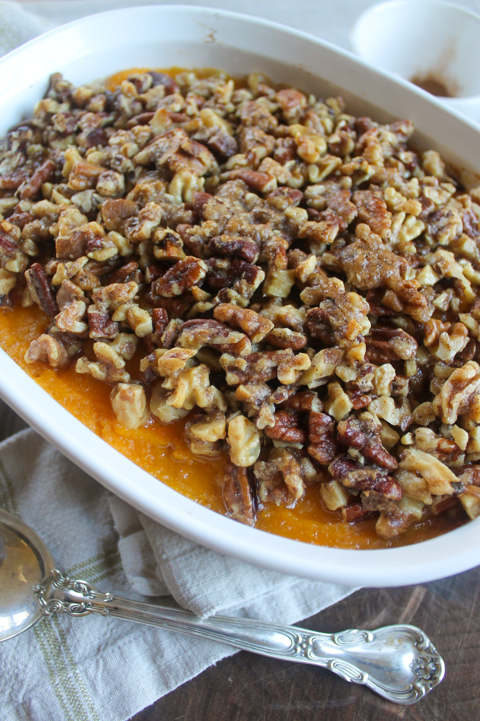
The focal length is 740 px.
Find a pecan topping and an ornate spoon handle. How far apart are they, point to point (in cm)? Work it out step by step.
Pecan topping: at (212, 337), depth ≈ 25.8 cm
Ornate spoon handle: at (340, 654), depth ≈ 27.3 cm
Offset across the image ≈ 12.5 cm
Depth offset = 27.3 - 25.8 = 1.5 cm
Total distance = √(offset across the image² + depth offset²) = √(12.5² + 1.5²) = 12.6 cm
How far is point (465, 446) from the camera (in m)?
0.25
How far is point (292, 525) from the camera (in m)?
0.25
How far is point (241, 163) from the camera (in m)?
0.31
